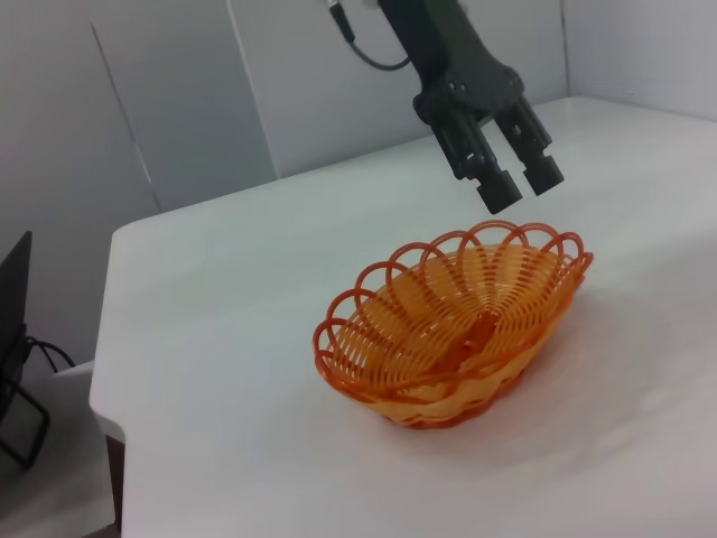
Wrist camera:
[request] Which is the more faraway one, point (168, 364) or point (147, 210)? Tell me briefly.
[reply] Looks like point (147, 210).
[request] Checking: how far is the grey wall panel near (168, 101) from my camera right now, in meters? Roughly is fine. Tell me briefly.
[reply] Looks like 1.11 metres.
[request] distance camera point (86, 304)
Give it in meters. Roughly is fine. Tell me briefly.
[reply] It's about 1.23 metres away.
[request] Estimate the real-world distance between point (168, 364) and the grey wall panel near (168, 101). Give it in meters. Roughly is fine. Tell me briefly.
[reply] Around 0.77 metres, point to point.
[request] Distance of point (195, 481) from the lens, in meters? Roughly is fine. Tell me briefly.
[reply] Roughly 0.34 metres from the viewpoint.
